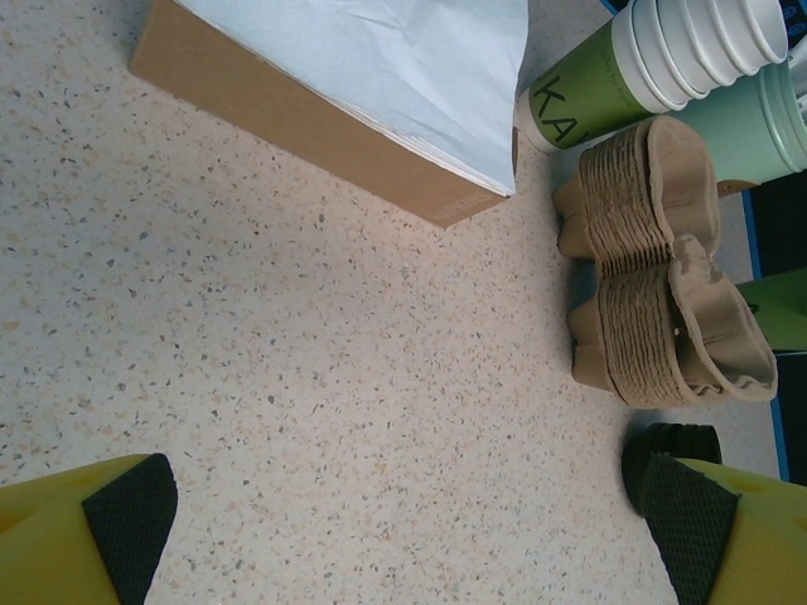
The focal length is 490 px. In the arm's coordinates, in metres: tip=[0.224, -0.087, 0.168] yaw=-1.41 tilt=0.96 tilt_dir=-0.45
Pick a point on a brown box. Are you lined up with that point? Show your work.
Brown box: pixel (185, 57)
Where the gripper would land, going straight down: (180, 452)
Error right in the picture: about -0.028 m
Error up in the picture: about 0.168 m
Picture right, in the arm's axes = (cos(yaw), sin(yaw)) = (cos(-1.41), sin(-1.41)) = (0.160, -0.987)
Picture up, in the arm's axes = (-sin(yaw), cos(yaw)) = (0.987, 0.160)
Move = error right * picture right + error up * picture up = -0.028 * (0.160, -0.987) + 0.168 * (0.987, 0.160) = (0.161, 0.055) m
New position = tip + move = (0.224, -0.087) + (0.161, 0.055) = (0.385, -0.032) m
Distance to move = sqrt(0.161^2 + 0.055^2) = 0.170 m
Lined up (within 0.02 m)? 0.170 >= 0.02, so no
